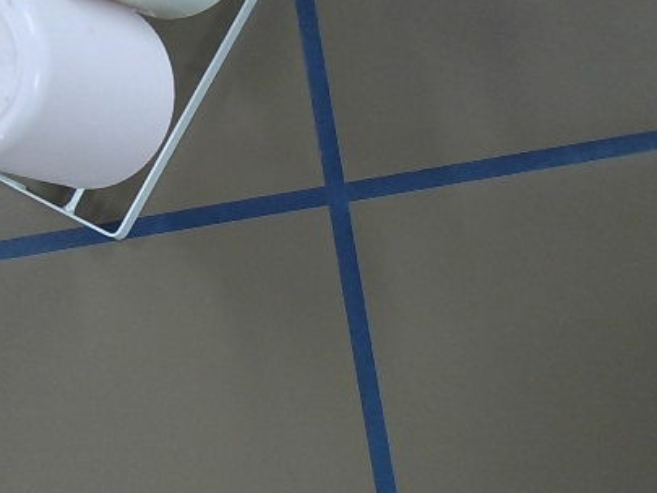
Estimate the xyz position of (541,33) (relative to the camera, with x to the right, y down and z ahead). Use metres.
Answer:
(0.111, -0.112, 0.406)

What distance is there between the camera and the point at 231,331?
0.383 metres

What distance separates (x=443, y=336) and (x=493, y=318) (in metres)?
0.027

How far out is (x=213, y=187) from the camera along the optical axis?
0.392 m

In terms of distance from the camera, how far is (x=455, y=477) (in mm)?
377

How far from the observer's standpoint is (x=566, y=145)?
0.399 m

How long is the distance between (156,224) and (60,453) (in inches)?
4.97

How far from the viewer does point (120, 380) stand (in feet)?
1.243

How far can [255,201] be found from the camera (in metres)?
0.392

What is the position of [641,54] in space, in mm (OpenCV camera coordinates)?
(163, -100, 406)

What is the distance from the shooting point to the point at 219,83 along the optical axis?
399 mm

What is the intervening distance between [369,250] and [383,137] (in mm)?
60

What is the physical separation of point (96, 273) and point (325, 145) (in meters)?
0.136

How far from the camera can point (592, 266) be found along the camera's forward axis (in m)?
0.392

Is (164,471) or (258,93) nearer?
(164,471)

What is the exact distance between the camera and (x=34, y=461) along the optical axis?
14.67 inches

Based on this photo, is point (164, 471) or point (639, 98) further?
point (639, 98)

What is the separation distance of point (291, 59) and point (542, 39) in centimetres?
13.2

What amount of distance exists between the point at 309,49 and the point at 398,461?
0.218m

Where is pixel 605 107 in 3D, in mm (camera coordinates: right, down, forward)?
(143, -72, 402)
